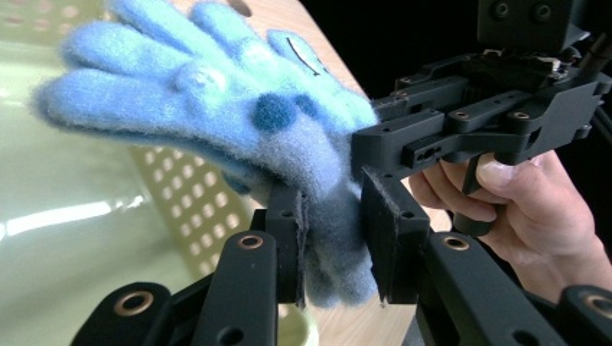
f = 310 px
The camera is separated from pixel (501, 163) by 14 cm.
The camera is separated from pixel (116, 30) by 9 cm.
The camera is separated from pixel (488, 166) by 15 cm.
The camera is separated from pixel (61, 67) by 24 cm.
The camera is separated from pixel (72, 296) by 18 cm.
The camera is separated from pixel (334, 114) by 12 cm.
